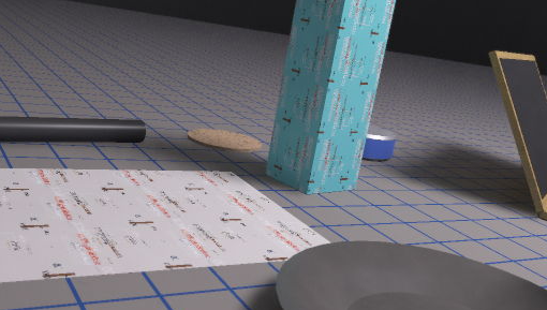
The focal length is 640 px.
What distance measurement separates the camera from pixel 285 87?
0.650m

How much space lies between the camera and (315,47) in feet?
2.023

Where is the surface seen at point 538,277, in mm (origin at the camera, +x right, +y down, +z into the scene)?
(220, 101, 520)

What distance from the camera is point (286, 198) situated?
0.609 meters

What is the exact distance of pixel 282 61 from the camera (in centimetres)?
197.2

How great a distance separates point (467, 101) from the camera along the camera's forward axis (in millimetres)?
1818

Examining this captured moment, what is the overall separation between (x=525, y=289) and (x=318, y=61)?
28.8 cm

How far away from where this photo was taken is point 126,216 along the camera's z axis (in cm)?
49.4

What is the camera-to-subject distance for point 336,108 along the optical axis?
62.3cm

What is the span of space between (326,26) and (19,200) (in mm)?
311

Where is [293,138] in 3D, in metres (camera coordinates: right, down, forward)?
(0.020, -0.016, 0.644)

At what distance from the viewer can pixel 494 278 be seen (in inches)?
17.73

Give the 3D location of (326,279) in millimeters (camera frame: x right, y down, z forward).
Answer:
(35, 81, 413)

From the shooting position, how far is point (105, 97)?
932 millimetres
